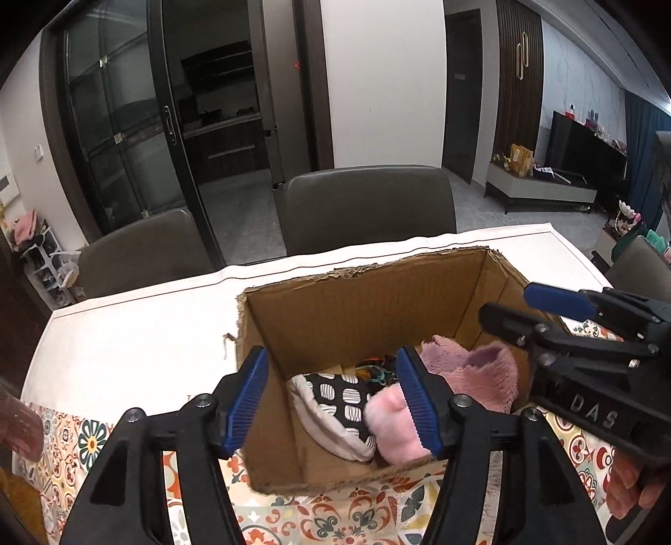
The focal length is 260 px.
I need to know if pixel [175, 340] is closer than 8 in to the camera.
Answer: No.
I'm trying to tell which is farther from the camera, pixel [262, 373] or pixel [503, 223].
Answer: Pixel [503, 223] sits farther back.
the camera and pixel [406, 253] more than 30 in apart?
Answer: No.
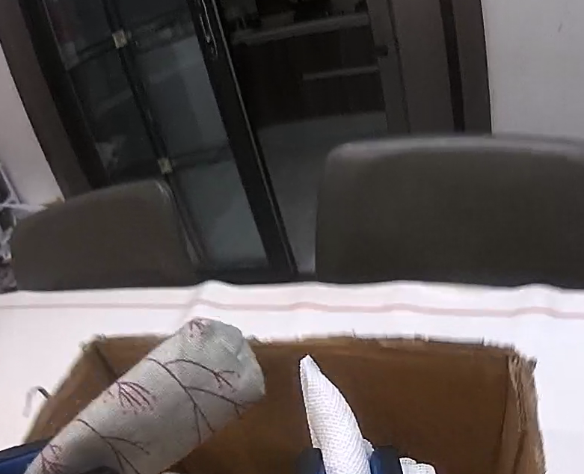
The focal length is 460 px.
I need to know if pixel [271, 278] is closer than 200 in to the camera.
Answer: Yes.
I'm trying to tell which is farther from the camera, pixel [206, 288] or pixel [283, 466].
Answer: Pixel [206, 288] sits farther back.
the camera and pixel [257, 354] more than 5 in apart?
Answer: Yes.
